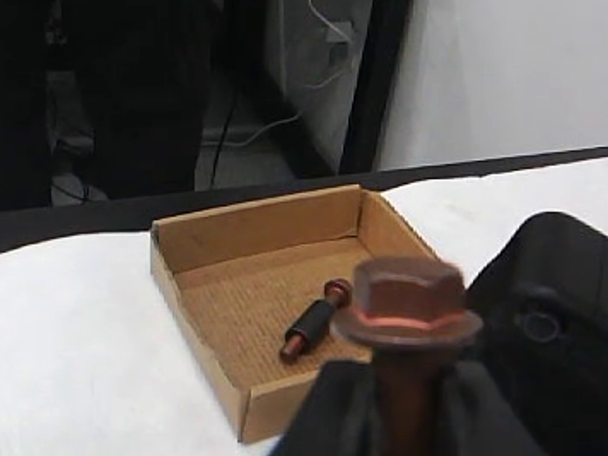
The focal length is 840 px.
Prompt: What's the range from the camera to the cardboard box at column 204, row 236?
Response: ~55.0 cm.

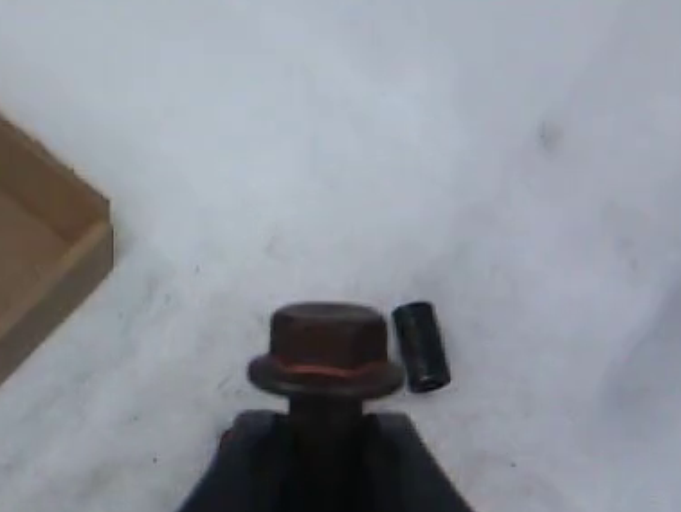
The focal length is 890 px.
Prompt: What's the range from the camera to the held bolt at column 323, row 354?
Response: ~10.8 cm.

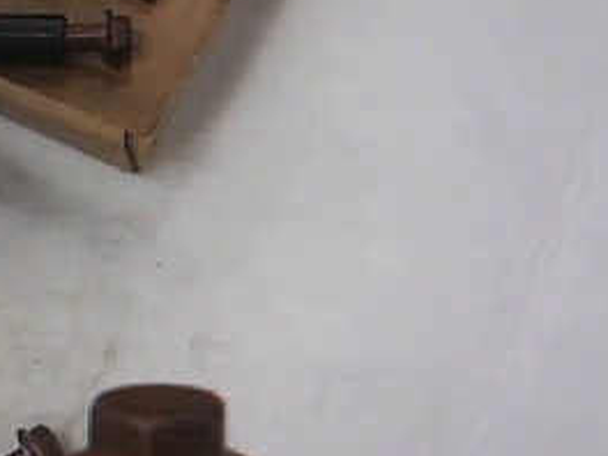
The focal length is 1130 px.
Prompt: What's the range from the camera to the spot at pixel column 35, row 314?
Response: ~39.8 cm.

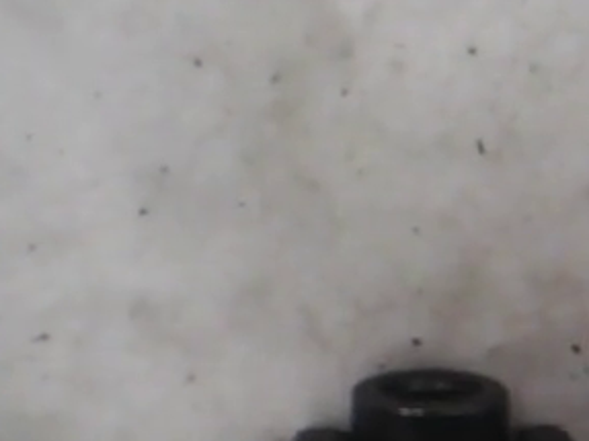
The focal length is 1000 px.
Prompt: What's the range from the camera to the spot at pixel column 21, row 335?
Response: ~12.6 cm.

